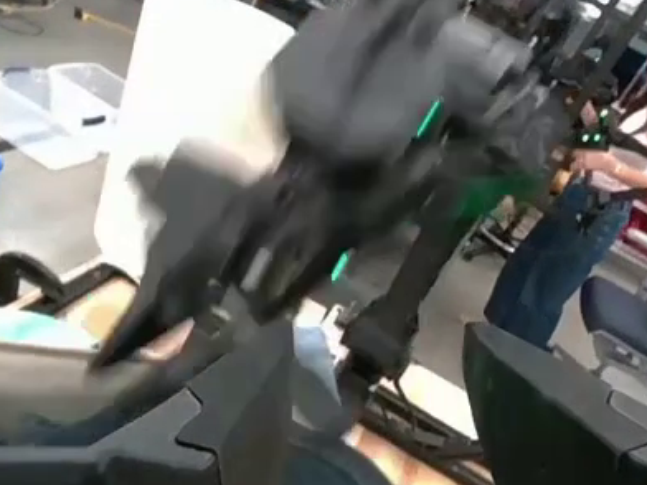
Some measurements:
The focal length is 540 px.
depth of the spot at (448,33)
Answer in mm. 215 millimeters
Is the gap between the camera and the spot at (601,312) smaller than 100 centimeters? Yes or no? no
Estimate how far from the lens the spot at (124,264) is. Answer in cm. 53.1 centimeters
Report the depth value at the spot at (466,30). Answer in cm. 21.9 centimeters
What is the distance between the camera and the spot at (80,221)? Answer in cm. 208.1 centimeters
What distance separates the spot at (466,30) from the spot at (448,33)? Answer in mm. 10 millimeters
